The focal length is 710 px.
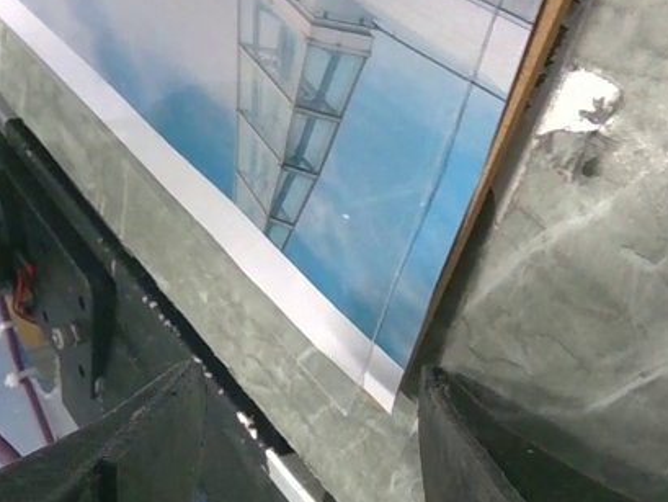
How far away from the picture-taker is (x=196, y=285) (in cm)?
23.0

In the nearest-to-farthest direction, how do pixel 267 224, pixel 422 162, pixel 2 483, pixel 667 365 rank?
pixel 2 483 → pixel 667 365 → pixel 422 162 → pixel 267 224

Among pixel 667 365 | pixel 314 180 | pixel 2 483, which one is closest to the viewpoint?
pixel 2 483

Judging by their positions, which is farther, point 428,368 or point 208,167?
point 208,167

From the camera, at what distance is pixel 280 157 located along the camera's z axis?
0.170 meters

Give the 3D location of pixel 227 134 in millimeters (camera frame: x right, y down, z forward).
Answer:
(-28, -30, 186)

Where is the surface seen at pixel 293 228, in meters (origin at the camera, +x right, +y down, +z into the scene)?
(-0.010, -0.005, 0.173)

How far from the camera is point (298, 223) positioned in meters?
0.171

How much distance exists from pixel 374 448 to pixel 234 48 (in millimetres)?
104

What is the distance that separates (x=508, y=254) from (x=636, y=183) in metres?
0.028

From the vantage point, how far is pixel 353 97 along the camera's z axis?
0.477 ft

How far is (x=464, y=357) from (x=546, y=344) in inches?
0.83

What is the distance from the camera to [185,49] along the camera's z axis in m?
0.193

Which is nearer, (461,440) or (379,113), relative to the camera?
(461,440)

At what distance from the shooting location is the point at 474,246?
0.136 meters

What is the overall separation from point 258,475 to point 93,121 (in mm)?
140

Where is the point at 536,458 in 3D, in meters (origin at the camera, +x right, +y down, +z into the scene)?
(0.026, 0.027, 0.091)

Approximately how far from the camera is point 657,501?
11.7 cm

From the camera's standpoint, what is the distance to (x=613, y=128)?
0.110 meters

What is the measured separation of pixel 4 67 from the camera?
0.329 meters

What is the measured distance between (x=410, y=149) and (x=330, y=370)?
0.229ft

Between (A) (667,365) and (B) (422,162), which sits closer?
(A) (667,365)
